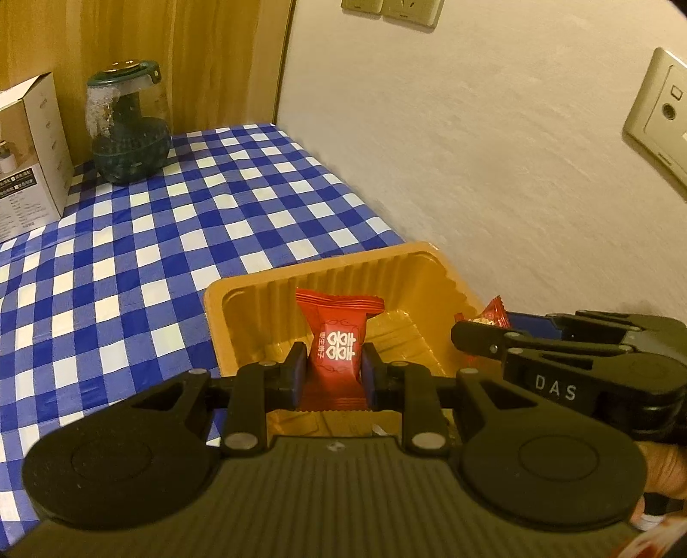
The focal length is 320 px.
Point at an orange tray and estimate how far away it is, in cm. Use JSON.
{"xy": [256, 320], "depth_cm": 24.6}
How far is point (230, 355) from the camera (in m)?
0.19
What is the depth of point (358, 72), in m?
0.37
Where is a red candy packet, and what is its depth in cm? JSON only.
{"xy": [337, 320], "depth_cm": 15.3}
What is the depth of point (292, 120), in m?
0.54
